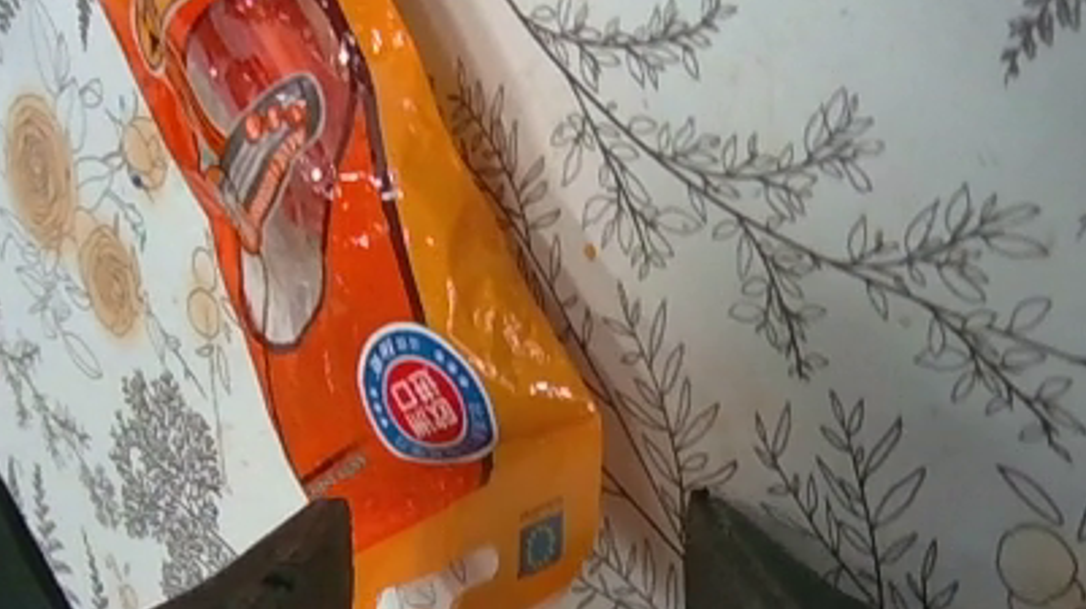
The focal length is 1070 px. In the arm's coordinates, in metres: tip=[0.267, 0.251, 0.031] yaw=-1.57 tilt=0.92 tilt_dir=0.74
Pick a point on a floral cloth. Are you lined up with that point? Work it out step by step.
Floral cloth: pixel (916, 93)
Where the gripper would land if lowered straight down: (551, 511)
Gap right in the image ~ 0.045 m
Gap up in the image ~ 0.058 m
Image right, in the arm's axes = (cos(yaw), sin(yaw)) = (cos(-1.57), sin(-1.57)) = (0.001, -1.000)
Image up, in the arm's axes = (-sin(yaw), cos(yaw)) = (1.000, 0.001)
Move = gap right * image right + gap up * image up = 0.045 * (0.001, -1.000) + 0.058 * (1.000, 0.001) = (0.058, -0.045) m
Target = tip + move = (0.267, 0.251) + (0.058, -0.045) = (0.325, 0.206) m
Distance to move = sqrt(0.058**2 + (-0.045)**2) = 0.073 m
Lined up (within 0.02 m)? 0.073 >= 0.02, so no
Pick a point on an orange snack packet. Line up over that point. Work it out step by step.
Orange snack packet: pixel (429, 401)
Where the gripper would land if lowered straight down: (551, 511)
Gap right in the image ~ -0.015 m
Gap up in the image ~ 0.016 m
Image right, in the arm's axes = (cos(yaw), sin(yaw)) = (cos(-1.57), sin(-1.57)) = (0.001, -1.000)
Image up, in the arm's axes = (-sin(yaw), cos(yaw)) = (1.000, 0.001)
Move = gap right * image right + gap up * image up = -0.015 * (0.001, -1.000) + 0.016 * (1.000, 0.001) = (0.016, 0.015) m
Target = tip + move = (0.267, 0.251) + (0.016, 0.015) = (0.283, 0.266) m
Distance to move = sqrt(0.016**2 + 0.015**2) = 0.022 m
Lined up already (within 0.02 m)? 0.022 >= 0.02, so no
